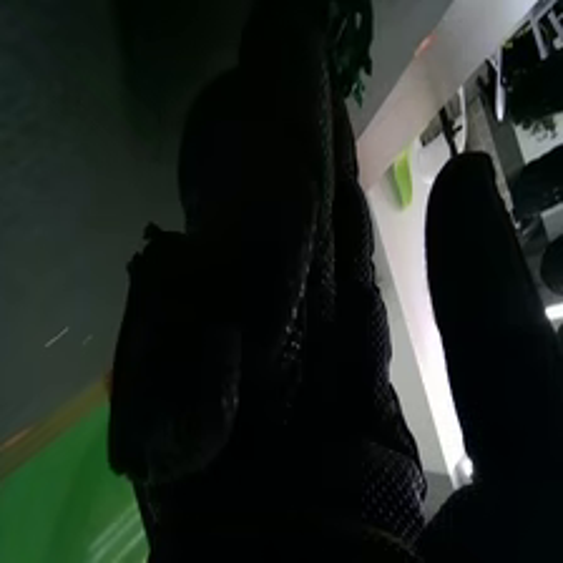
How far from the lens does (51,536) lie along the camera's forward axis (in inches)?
39.46

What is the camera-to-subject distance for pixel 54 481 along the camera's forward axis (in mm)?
1024

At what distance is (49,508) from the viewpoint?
3.313ft

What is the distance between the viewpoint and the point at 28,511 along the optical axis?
0.992 meters
